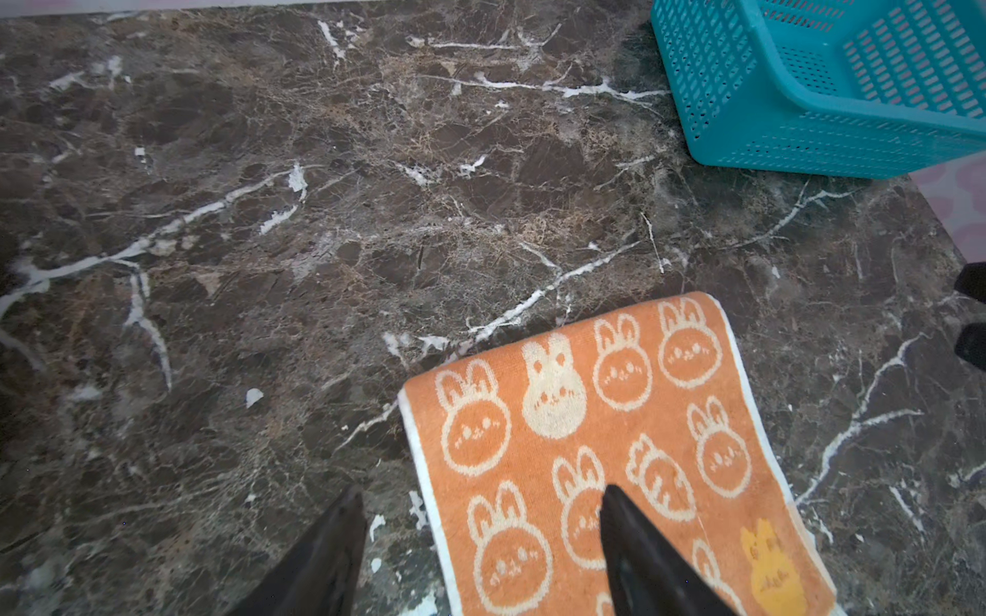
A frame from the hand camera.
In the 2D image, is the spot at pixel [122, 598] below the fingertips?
Yes.
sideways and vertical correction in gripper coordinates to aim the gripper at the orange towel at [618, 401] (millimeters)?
Right 104 mm, down 83 mm.
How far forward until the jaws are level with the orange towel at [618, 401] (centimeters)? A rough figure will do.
13 cm.
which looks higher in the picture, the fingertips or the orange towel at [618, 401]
The orange towel at [618, 401].
